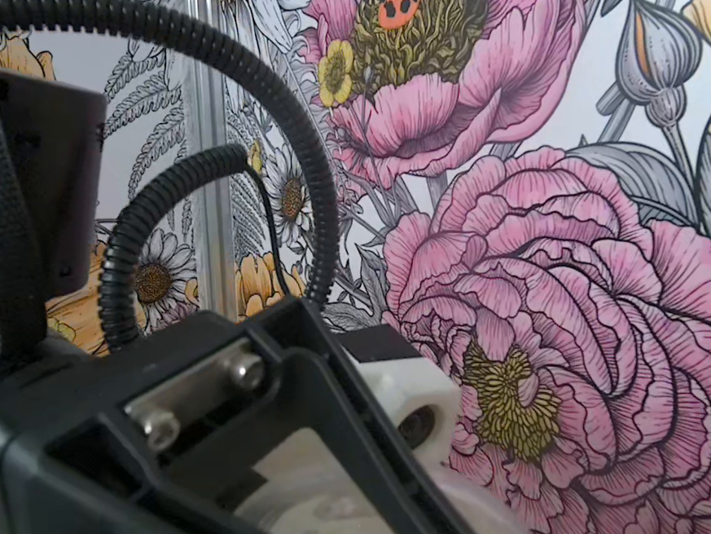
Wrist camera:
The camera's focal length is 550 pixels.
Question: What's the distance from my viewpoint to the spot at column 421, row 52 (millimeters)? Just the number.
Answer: 465

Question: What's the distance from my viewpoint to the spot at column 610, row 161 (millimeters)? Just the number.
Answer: 362

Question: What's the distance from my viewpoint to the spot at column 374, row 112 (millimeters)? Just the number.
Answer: 517

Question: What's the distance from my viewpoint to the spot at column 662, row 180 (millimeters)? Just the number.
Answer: 340

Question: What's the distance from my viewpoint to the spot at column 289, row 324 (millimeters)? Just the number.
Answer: 125

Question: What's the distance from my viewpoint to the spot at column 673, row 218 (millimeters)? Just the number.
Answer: 338

